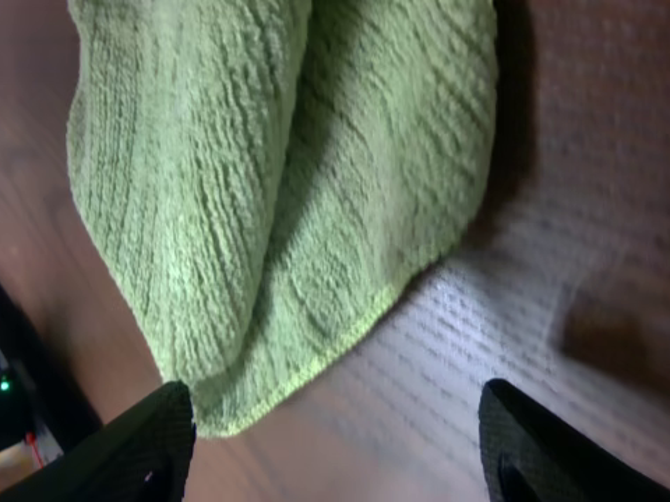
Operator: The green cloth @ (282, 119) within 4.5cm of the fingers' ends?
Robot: No
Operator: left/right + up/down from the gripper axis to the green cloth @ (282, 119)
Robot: 1.2cm to the left, 5.4cm up
